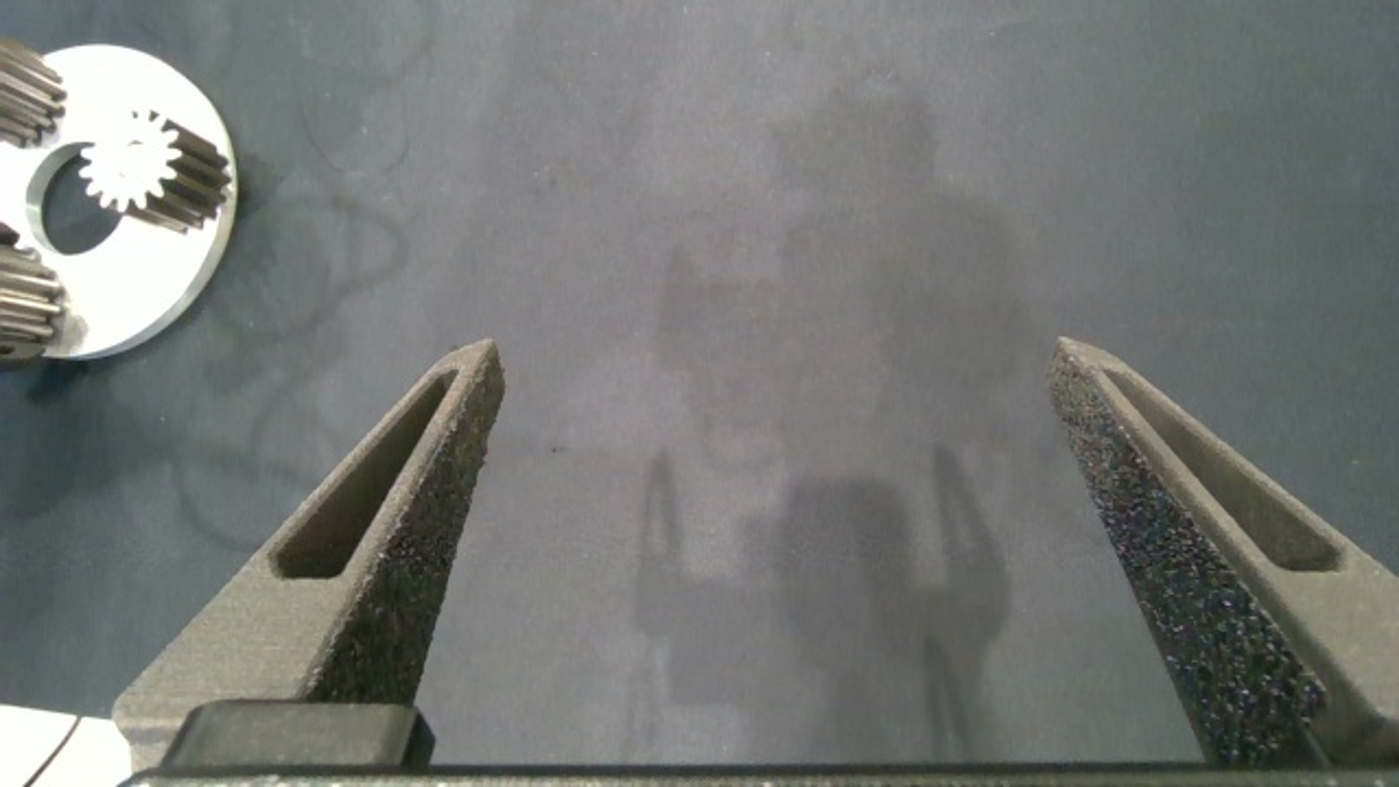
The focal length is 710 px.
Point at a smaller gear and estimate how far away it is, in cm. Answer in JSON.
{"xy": [158, 175], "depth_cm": 26.8}
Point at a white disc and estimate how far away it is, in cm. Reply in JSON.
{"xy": [134, 283], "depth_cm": 29.6}
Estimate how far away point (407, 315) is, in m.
0.290
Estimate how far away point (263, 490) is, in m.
0.289
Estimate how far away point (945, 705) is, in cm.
24.7
